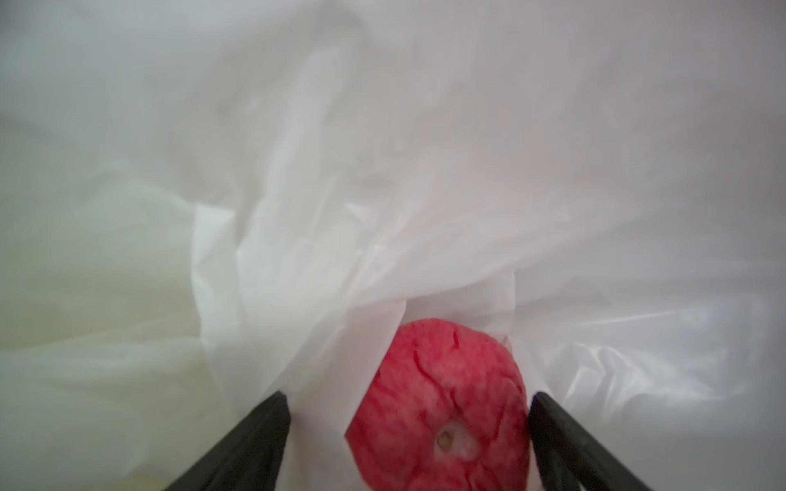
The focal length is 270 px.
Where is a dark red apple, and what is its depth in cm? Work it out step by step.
Location: (438, 433)
Endpoints: (360, 405), (526, 405)
Span in the image = 526 - 360 = 166 px
Physical span ~ 5.6 cm
Distance from the camera = focal length * physical span / span in the image = 270 * 5.6 / 166 = 9.1 cm
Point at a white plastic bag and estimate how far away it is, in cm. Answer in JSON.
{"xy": [517, 169], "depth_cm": 15.9}
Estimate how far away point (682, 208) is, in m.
0.149
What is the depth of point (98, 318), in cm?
15.6
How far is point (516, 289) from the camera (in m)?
0.146
